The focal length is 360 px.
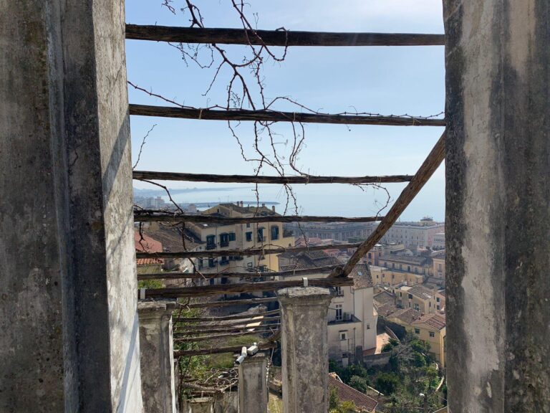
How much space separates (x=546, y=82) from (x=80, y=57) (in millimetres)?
1760

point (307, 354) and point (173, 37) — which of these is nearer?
point (173, 37)

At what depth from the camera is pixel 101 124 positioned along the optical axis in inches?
56.0

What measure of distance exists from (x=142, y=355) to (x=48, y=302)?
7.72 ft

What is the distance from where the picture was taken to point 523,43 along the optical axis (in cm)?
135

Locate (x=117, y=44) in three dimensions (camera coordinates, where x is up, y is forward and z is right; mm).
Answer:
(718, 1611, -696)

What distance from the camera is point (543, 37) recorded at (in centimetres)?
135

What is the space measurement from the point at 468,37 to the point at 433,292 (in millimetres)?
43394

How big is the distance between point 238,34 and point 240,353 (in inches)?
257

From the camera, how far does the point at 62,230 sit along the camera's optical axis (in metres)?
1.34

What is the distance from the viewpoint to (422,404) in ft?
74.0

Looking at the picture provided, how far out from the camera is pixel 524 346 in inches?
54.6

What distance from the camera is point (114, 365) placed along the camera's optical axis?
58.1 inches

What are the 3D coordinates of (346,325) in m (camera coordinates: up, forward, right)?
(-10.31, 31.48, 6.22)

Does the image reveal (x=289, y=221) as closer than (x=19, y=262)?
No

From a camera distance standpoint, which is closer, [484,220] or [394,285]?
[484,220]

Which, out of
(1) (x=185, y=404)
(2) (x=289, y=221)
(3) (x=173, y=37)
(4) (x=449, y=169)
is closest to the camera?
(4) (x=449, y=169)

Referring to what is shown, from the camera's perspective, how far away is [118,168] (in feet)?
5.19

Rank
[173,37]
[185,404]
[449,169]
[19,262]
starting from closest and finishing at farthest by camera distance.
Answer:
[19,262], [449,169], [173,37], [185,404]

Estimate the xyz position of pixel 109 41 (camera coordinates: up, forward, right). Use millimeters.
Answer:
(688, 1517, -691)

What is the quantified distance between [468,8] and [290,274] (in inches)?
120

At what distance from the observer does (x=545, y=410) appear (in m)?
1.37

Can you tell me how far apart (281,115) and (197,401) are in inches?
313
